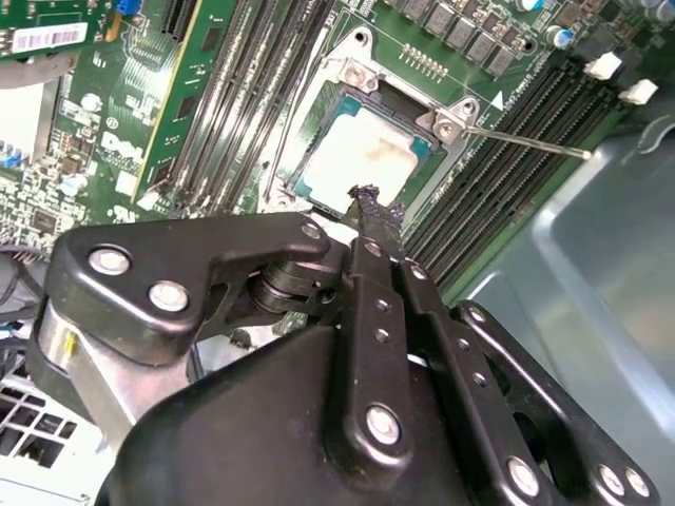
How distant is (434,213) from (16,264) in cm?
23.7

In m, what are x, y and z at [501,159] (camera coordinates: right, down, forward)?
(0.078, -0.043, 0.195)

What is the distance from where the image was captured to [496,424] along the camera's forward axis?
0.073 m

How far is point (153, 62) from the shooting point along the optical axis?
0.178 metres

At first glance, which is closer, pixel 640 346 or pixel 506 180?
pixel 640 346

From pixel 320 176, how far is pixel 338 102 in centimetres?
3.4

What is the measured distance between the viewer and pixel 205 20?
0.147m

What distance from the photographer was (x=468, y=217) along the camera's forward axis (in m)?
0.213

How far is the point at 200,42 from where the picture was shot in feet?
0.502

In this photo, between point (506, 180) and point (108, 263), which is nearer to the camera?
point (108, 263)

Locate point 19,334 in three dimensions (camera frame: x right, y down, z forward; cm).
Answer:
(-19.7, 5.2, 25.8)

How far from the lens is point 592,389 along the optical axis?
0.146m

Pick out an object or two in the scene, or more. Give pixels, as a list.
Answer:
- thin wire lever (527, 141)

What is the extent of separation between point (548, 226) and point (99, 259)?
19.9 cm

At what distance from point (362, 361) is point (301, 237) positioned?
0.147ft

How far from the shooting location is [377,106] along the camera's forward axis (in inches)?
7.18

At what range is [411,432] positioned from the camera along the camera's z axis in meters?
0.063

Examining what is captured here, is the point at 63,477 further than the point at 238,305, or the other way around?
the point at 63,477
